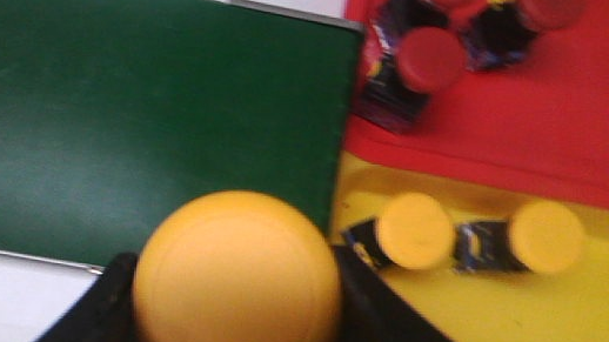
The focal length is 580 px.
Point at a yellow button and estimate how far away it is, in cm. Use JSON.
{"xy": [236, 285], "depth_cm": 9.6}
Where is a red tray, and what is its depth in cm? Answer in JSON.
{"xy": [523, 127], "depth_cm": 38.1}
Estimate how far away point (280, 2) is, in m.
0.40
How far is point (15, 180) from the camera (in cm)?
27.7
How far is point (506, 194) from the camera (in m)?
0.34
